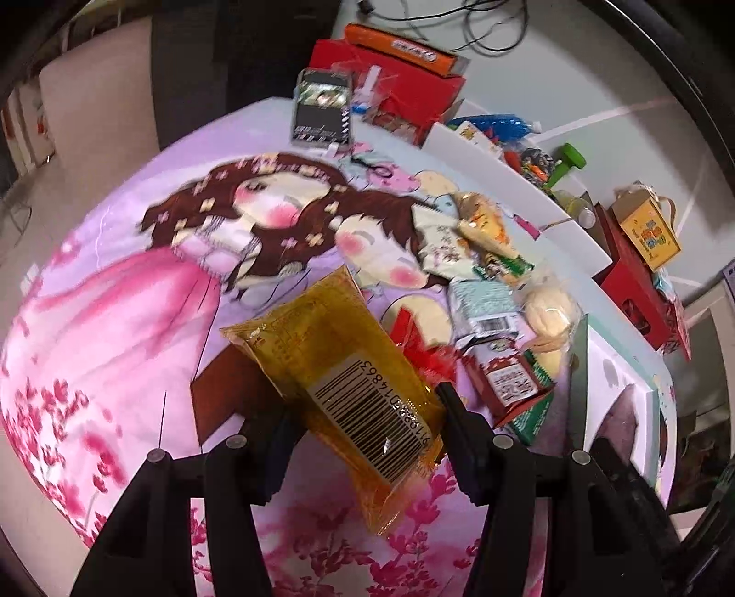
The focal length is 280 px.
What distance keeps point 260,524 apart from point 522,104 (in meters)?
0.851

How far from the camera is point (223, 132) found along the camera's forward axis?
0.864 ft

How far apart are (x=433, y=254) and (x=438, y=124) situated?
0.277 meters

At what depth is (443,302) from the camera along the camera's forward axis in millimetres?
245

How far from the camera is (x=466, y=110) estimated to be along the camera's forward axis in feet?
1.763

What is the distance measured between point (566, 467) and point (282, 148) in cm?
36.0

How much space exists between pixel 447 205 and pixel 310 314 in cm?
27.3

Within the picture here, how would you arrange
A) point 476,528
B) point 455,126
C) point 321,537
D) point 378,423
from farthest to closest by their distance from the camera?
1. point 455,126
2. point 476,528
3. point 321,537
4. point 378,423

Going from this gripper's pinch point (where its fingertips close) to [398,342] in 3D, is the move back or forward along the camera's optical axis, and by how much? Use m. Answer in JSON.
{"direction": "forward", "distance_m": 0.041}

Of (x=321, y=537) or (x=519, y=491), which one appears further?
(x=321, y=537)

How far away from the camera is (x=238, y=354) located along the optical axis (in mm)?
178

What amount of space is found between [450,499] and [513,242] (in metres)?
0.307

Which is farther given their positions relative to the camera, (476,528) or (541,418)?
(541,418)

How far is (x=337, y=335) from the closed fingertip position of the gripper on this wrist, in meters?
0.039

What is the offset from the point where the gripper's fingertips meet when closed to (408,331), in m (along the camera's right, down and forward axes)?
(0.027, -0.025, 0.045)

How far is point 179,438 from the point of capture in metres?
0.142

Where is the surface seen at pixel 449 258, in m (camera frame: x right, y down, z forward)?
(0.077, -0.053, 0.249)

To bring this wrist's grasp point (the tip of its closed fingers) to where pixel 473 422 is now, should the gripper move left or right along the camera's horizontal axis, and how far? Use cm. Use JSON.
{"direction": "right", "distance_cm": 3.6}

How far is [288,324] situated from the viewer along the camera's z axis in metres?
0.107

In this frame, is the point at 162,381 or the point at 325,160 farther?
the point at 325,160

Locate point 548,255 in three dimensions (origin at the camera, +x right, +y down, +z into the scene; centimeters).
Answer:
(27.0, -9.1, 34.8)

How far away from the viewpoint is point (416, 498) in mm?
167

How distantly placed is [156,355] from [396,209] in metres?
0.255

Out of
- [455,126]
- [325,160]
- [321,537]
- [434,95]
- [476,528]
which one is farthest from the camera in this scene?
[455,126]

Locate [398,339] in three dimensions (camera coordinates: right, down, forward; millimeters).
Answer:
(20, 14, 173)

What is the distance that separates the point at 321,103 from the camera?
29.4cm

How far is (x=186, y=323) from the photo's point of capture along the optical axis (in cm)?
17.3
